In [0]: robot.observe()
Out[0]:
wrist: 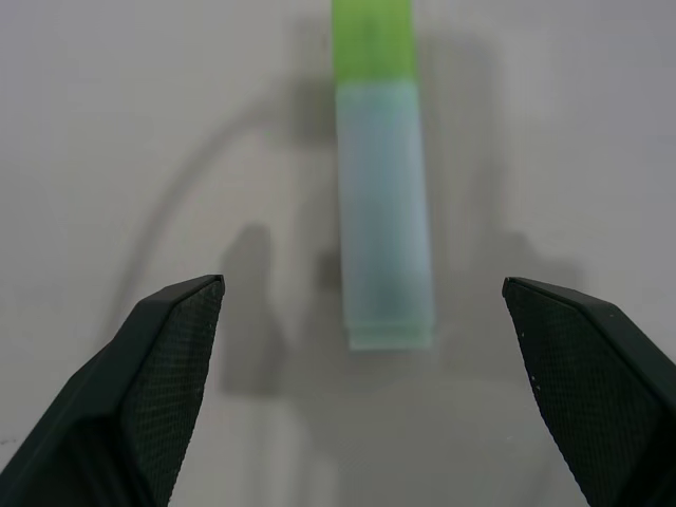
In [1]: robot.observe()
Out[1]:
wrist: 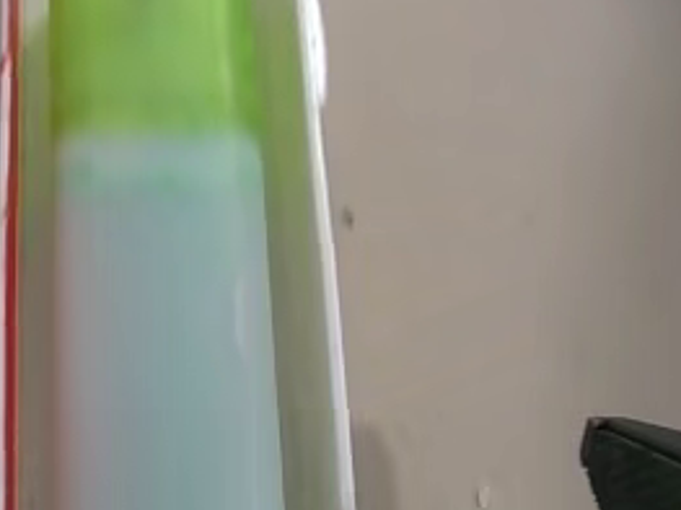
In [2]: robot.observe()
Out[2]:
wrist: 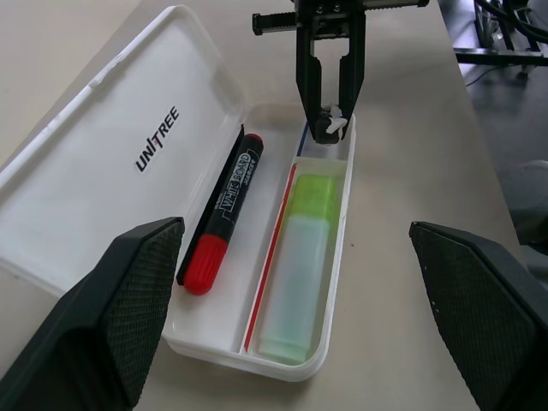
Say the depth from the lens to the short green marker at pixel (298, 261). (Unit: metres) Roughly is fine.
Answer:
around 0.19m
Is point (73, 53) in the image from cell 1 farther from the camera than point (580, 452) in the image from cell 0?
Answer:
yes
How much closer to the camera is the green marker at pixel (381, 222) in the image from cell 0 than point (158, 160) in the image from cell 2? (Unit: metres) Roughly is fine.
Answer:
0.07m
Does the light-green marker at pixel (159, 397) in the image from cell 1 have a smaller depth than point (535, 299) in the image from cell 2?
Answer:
no
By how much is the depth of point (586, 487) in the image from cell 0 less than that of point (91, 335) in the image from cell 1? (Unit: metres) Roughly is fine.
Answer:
0.05m
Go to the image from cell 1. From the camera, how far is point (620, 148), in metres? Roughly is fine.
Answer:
around 0.15m
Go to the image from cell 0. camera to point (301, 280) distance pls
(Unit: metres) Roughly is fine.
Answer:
around 0.13m
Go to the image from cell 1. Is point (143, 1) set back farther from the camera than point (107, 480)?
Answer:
yes
